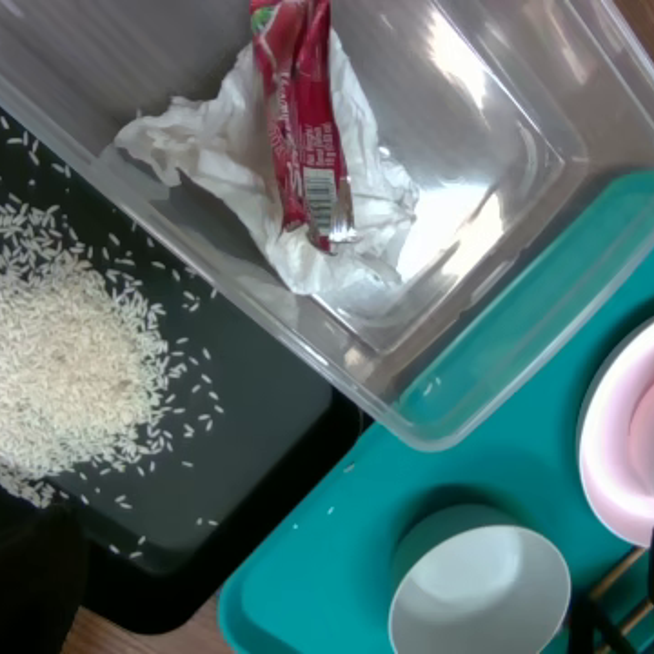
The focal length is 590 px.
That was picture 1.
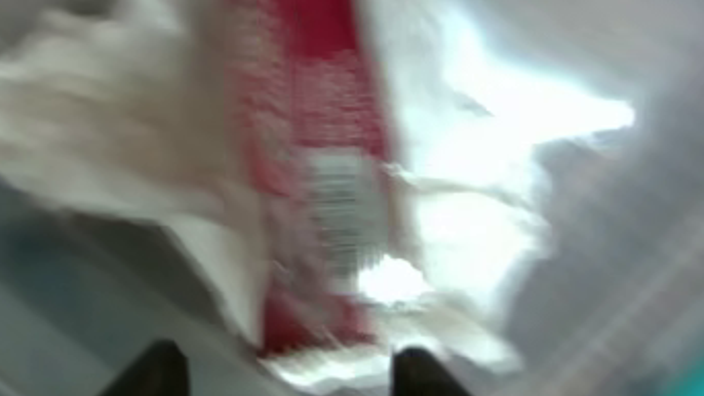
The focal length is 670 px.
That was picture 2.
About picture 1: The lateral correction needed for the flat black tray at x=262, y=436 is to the left.
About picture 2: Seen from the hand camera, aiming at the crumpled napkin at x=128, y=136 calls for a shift up.
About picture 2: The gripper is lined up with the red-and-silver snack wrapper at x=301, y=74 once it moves 0.1 in to the right and 0.9 in up.
